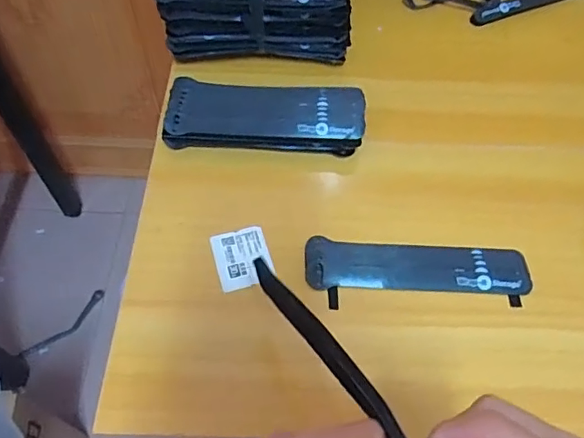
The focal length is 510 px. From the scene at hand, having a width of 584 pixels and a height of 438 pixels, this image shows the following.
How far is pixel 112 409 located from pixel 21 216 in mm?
818

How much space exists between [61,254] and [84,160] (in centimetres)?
20.1

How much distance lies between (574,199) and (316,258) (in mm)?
276

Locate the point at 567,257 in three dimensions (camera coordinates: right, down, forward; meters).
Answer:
(0.260, 0.037, 0.484)

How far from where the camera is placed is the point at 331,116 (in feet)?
1.73

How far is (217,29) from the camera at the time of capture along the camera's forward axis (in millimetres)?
573

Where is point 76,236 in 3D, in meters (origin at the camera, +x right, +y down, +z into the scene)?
(-0.450, 0.037, 1.074)

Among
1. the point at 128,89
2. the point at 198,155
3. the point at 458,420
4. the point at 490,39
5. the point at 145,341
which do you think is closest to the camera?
the point at 458,420

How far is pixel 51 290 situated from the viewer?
1.02 m

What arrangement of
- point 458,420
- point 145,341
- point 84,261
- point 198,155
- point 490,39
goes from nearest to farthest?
point 458,420 < point 145,341 < point 198,155 < point 490,39 < point 84,261

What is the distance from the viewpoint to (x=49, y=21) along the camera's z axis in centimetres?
79.7

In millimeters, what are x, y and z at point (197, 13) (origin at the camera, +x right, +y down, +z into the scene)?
(-101, -222, 554)

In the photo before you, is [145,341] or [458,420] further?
[145,341]

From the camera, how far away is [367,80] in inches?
24.37

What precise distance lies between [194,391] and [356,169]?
264mm

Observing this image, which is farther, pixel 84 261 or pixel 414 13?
pixel 84 261

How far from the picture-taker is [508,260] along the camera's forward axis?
1.564 feet

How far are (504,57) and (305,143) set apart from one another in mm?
303

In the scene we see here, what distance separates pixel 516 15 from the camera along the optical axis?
0.66 metres

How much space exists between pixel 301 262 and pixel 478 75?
0.35 metres

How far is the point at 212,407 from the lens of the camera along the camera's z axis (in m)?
0.42

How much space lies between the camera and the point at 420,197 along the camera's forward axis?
0.51 m

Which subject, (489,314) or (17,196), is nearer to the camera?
(489,314)
